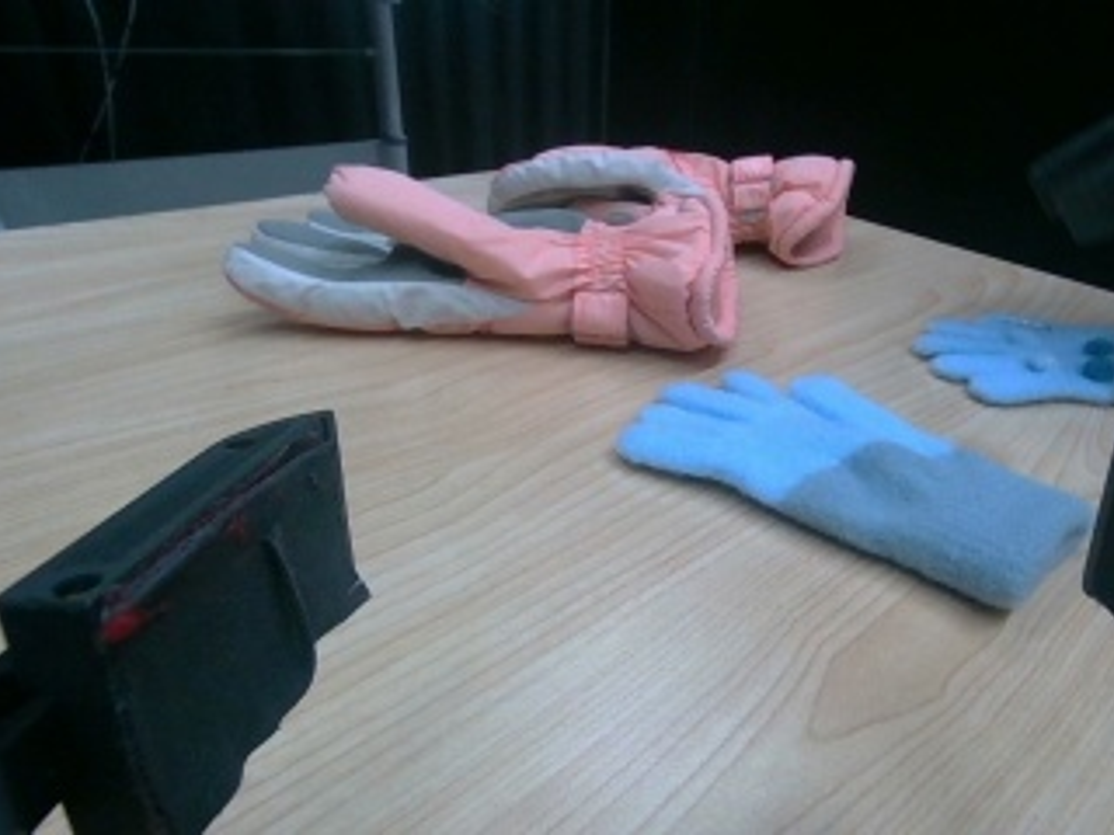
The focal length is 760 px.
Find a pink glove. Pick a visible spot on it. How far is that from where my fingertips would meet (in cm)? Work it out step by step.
Where the fingertips would meet: pixel (712, 468), depth ≈ 11.4 cm
Pink glove: pixel (617, 280), depth ≈ 29.5 cm
Ahead = object depth − fingertip depth = 29.5 − 11.4 = 18.1 cm
Right of the fingertips ≈ -2.1 cm
Down from the fingertips ≈ -6.1 cm
Straight-line distance = √(ahead² + right² + down²) = √(18.1² + (-2.1)² + (-6.1)²) = 19.2 cm
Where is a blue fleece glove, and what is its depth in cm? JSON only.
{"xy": [1025, 360], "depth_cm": 31.8}
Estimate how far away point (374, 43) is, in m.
1.575
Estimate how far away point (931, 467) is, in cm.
22.5
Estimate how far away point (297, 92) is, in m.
1.555
